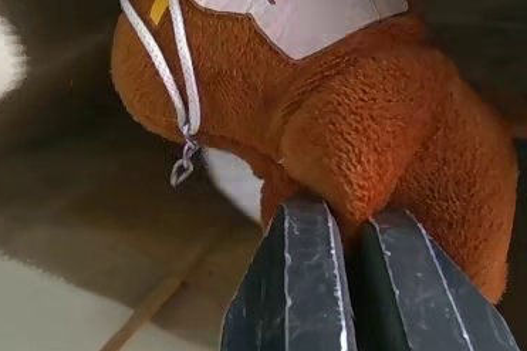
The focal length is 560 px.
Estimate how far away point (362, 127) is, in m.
0.09
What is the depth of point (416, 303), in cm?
6.5
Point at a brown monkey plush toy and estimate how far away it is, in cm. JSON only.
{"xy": [307, 73], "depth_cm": 10.6}
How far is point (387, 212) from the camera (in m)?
0.09
